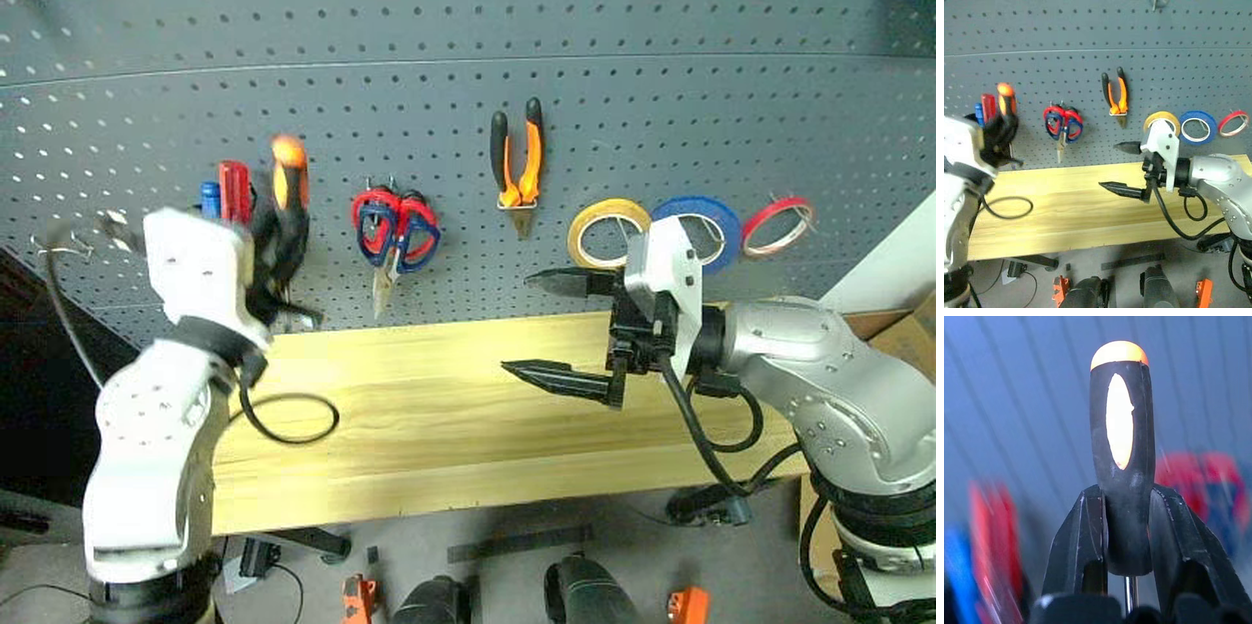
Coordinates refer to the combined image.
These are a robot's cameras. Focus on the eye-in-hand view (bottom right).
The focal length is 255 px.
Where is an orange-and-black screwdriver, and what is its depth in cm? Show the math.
Position in the image: (1120, 445)
Endpoints: (1096, 476), (1153, 473)
Apparent span = sqrt((1153 - 1096)**2 + (476 - 473)**2) = 57 px
Physical span ~ 2.1 cm
Depth = focal length * physical span / apparent span = 255 * 2.1 / 57 = 9.4 cm
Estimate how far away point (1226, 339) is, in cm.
21.3
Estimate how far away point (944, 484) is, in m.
0.21
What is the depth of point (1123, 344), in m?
0.09
